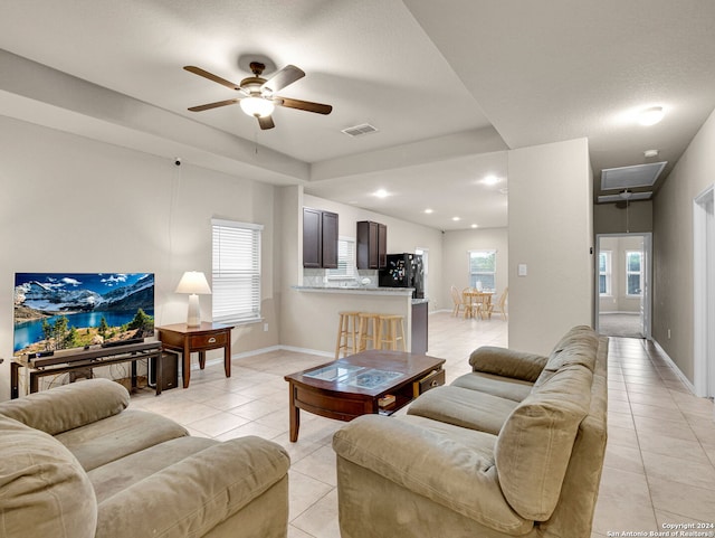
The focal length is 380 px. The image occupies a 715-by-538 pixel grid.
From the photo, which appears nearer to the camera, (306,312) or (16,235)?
(16,235)

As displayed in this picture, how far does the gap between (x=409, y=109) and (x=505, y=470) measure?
331 cm

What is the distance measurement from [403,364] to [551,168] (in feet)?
8.13

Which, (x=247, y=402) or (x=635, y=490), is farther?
(x=247, y=402)

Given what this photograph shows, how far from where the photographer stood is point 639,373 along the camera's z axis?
15.2 feet

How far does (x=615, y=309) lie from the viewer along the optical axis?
36.2 ft

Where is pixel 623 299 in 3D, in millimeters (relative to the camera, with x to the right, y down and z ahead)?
(7687, 870, 11008)

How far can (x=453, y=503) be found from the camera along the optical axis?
4.18 feet

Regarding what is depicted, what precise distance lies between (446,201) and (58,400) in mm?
6734

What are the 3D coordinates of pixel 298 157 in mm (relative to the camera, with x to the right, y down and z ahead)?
(-813, -1549, 5289)

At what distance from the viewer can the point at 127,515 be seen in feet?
3.37

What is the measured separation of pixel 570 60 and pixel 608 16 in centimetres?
40

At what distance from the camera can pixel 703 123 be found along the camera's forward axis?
341cm

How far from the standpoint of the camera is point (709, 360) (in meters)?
3.65

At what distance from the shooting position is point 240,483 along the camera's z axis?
1.24 metres

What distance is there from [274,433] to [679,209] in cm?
519

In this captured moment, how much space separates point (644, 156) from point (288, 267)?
479 centimetres

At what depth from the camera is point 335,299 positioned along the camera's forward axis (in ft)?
18.0

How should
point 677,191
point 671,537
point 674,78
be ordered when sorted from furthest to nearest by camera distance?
1. point 677,191
2. point 674,78
3. point 671,537

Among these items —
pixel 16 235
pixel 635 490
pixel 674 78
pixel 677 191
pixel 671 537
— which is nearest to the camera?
pixel 671 537

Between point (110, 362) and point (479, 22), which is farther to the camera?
point (110, 362)

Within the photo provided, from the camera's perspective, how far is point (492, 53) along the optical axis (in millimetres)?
2252

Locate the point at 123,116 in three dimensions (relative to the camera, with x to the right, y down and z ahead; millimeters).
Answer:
(-2116, -1373, 3449)
